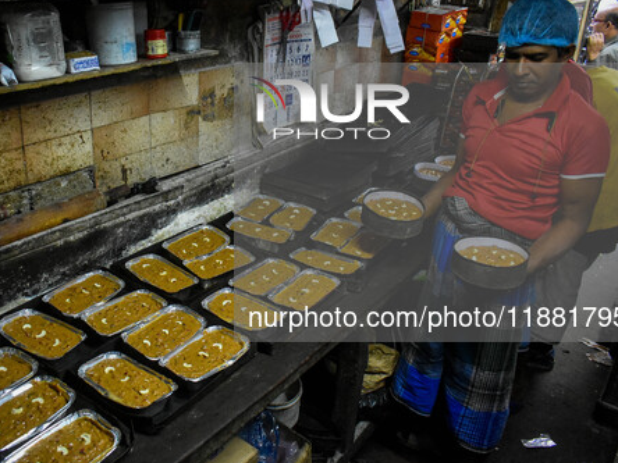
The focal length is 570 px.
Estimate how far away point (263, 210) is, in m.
4.293
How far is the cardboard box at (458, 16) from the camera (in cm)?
606.2
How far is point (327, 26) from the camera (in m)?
4.438
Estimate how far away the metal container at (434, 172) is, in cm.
438.3
